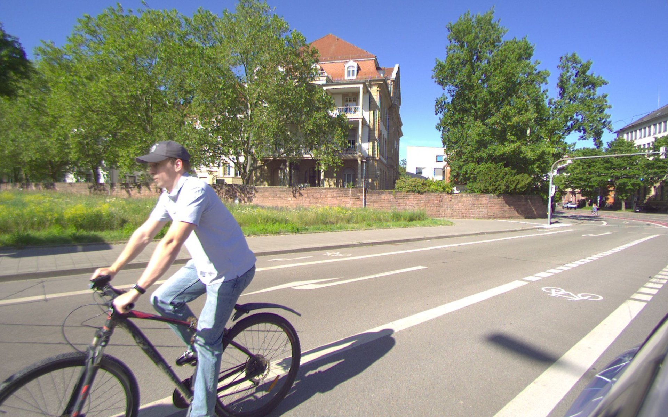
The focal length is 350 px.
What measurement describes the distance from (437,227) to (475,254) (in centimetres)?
861

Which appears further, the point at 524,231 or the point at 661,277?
the point at 524,231

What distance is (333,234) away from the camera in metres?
14.2

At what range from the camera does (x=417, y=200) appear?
3010cm

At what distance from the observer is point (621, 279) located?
23.4 ft

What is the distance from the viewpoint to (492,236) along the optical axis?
54.2 ft

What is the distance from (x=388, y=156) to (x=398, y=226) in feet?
118

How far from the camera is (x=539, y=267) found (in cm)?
852

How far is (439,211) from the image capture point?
30.5 m

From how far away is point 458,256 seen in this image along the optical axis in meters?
10.0

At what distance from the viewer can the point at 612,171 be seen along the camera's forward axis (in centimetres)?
7288

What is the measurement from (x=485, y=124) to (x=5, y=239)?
33.4 meters

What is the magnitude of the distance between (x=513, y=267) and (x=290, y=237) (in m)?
7.24

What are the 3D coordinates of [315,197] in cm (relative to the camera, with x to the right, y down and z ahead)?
(-122, -58, 3073)

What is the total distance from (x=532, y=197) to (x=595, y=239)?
20.8 m

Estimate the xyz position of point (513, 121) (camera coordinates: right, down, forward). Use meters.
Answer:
(16.78, -7.29, 31.50)

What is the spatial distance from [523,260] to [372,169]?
1307 inches

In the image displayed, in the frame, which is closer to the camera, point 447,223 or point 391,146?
point 447,223

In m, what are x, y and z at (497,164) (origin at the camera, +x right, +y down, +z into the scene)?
(15.65, -3.61, 32.15)

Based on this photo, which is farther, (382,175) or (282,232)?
(382,175)

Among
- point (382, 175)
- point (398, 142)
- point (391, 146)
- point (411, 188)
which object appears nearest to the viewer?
point (411, 188)

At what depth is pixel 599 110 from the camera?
29103 millimetres

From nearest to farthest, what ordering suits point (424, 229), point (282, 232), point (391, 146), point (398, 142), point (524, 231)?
point (282, 232) → point (424, 229) → point (524, 231) → point (391, 146) → point (398, 142)
